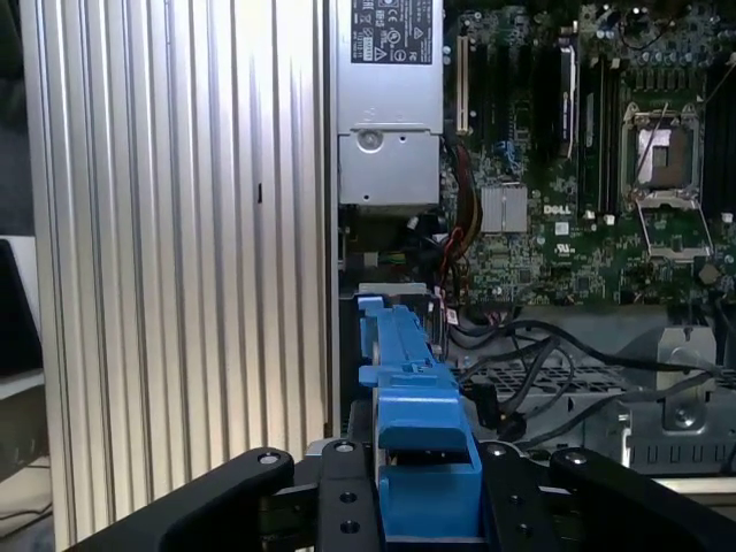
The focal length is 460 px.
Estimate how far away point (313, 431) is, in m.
0.48
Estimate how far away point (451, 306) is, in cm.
45.8
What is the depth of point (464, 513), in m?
0.10
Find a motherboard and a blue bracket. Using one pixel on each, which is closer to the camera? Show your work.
Motherboard: at (591, 115), depth ~ 43.2 cm
Blue bracket: at (420, 416), depth ~ 10.7 cm
Comparison: 10.7 < 43.2
Closer: blue bracket
